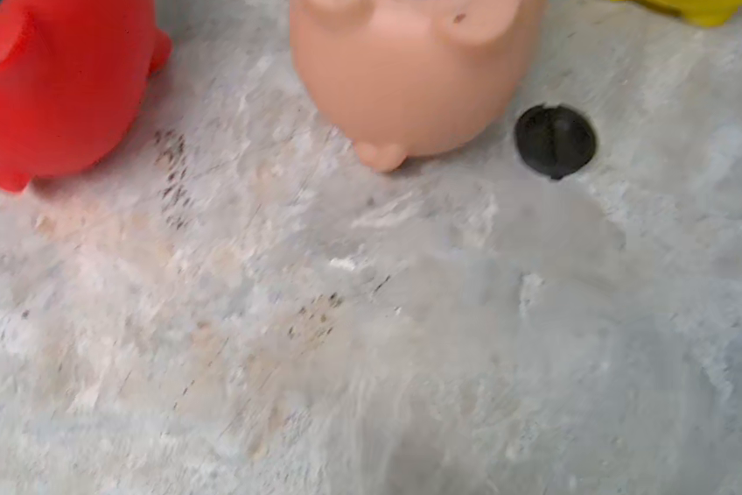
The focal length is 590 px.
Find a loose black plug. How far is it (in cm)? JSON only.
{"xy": [554, 140], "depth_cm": 28.1}
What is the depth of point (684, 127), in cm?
29.2
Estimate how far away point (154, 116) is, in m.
0.30
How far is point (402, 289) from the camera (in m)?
0.26
